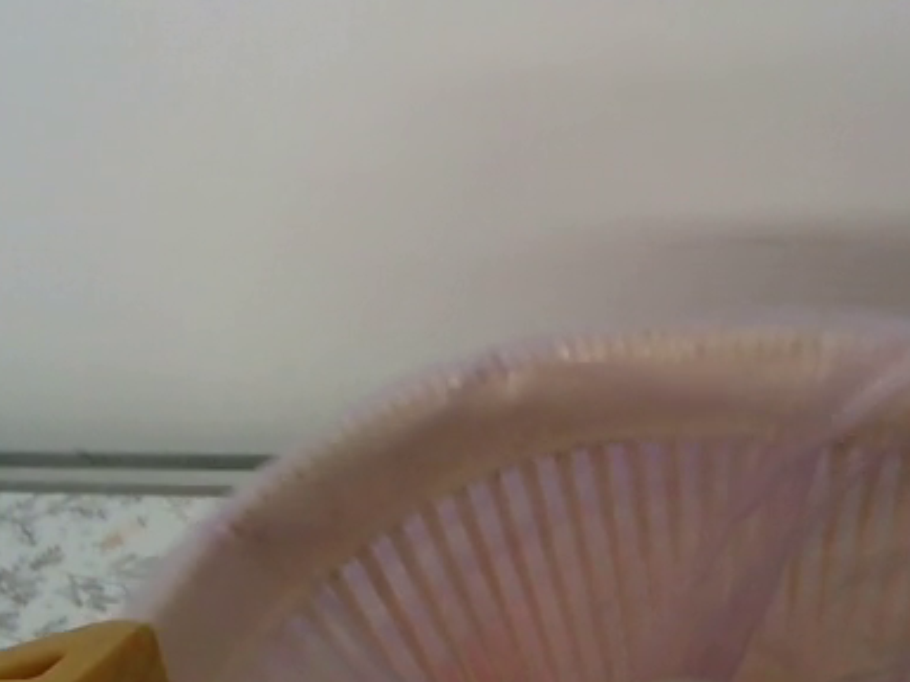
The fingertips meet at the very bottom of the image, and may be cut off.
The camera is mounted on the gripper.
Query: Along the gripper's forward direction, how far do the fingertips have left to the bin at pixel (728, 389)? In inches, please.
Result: 2.3 inches
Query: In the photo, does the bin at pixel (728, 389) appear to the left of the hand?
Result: no
